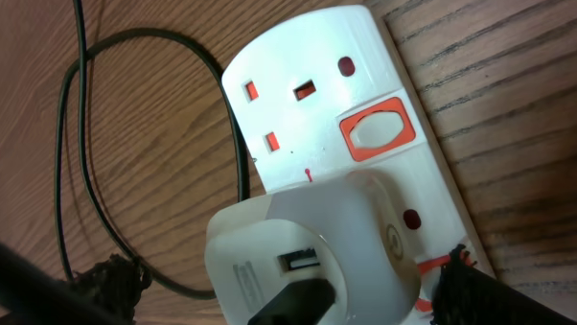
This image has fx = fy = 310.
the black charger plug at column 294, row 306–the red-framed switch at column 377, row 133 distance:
0.06 m.
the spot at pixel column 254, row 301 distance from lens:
0.10 m.
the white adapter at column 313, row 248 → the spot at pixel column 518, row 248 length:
0.08 m.
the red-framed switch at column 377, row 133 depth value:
0.10 m.
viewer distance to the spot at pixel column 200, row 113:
0.18 m.
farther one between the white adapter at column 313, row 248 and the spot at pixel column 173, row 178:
The spot at pixel column 173, row 178.
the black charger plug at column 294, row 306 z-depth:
0.07 m.
